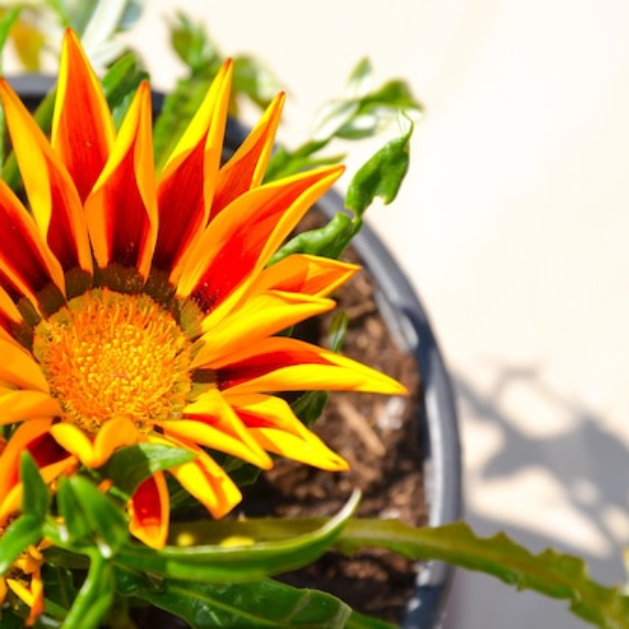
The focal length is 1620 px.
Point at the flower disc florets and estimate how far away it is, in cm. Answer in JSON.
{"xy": [115, 359], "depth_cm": 24.3}
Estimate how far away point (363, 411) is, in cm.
33.1
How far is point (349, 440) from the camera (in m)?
0.328
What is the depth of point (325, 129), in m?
0.306
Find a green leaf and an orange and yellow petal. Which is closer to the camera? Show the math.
Green leaf: at (235, 550), depth ≈ 20.8 cm
Orange and yellow petal: at (191, 178), depth ≈ 23.0 cm
Depths: 20.8 < 23.0
Closer: green leaf
